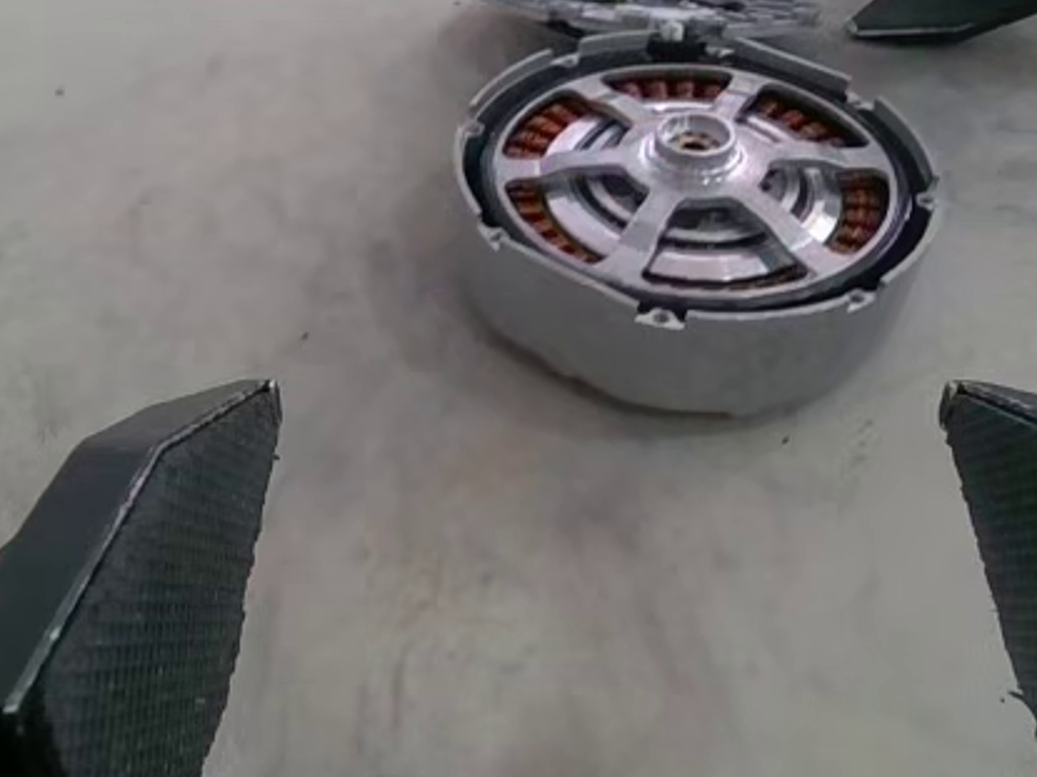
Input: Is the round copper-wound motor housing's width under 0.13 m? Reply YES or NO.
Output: YES
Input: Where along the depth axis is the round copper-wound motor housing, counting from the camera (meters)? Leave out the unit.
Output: 0.185
